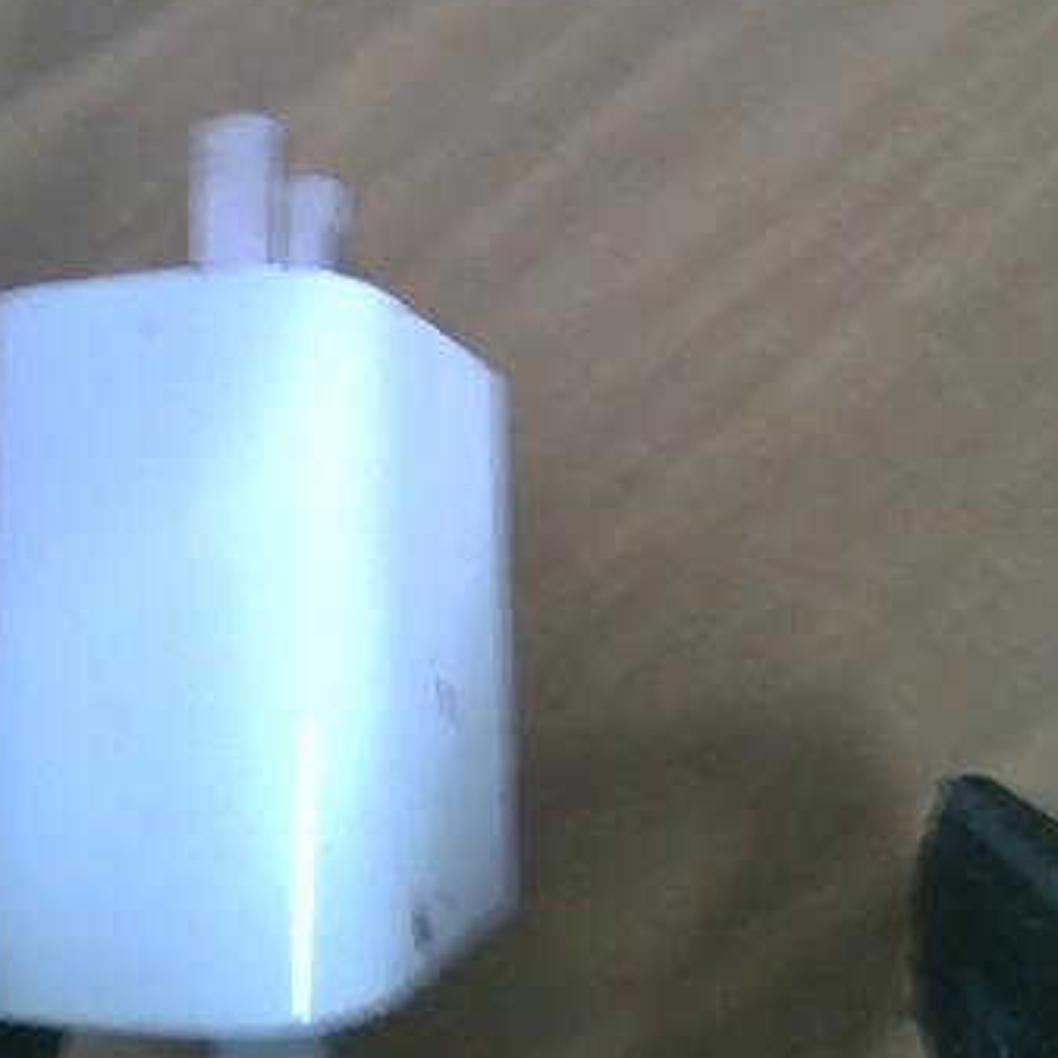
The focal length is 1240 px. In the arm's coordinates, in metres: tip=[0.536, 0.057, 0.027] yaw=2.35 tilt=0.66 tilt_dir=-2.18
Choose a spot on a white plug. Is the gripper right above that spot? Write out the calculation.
White plug: at (243, 802)
Spot straight below the gripper: (494, 862)
Error right in the image ≈ -0.009 m
Error up in the image ≈ 0.008 m
Image right, in the arm's axes = (cos(yaw), sin(yaw)) = (cos(2.35), sin(2.35)) = (-0.703, 0.711)
Image up, in the arm's axes = (-sin(yaw), cos(yaw)) = (-0.711, -0.703)
Move = error right × image right + error up × image up = -0.009 × (-0.703, 0.711) + 0.008 × (-0.711, -0.703) = (0.001, -0.012) m
Target = tip + move = (0.536, 0.057) + (0.001, -0.012) = (0.537, 0.045) m
Distance to move = √(0.001² + (-0.012)²) = 0.012 m
Lined up (within 0.02 m)? 0.012 < 0.02, so yes
